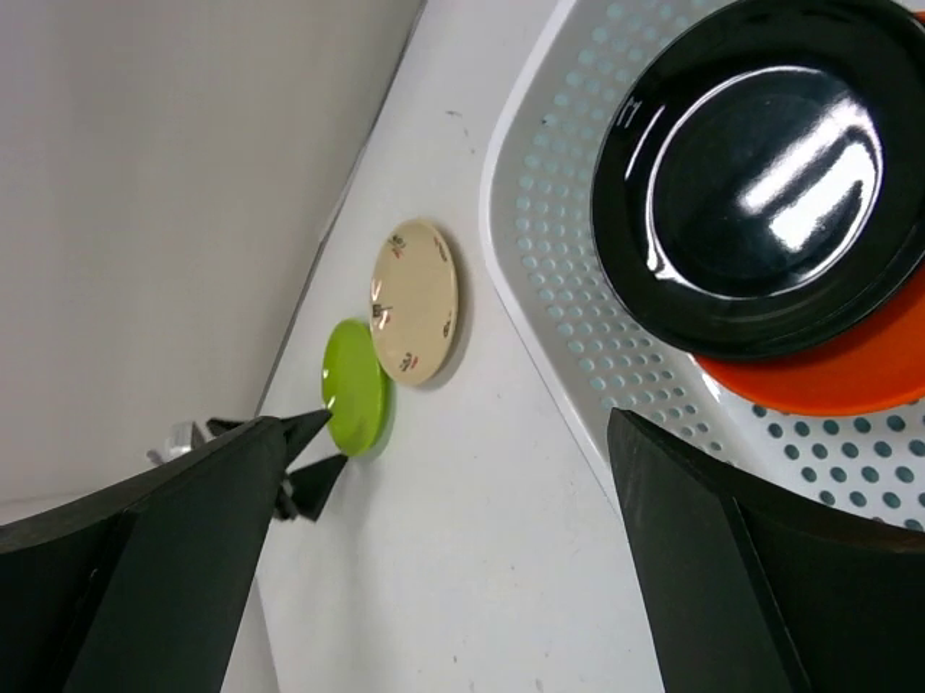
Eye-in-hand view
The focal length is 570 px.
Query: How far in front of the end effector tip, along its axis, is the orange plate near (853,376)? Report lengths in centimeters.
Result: approx. 4.6 centimeters
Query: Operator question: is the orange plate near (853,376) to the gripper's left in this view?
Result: no
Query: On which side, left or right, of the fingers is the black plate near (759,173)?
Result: right
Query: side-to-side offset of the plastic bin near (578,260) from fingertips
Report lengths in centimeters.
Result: right by 7.2 centimeters
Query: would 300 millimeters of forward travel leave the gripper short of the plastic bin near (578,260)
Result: no
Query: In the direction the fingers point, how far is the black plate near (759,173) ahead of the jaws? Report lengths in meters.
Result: approx. 0.125 meters
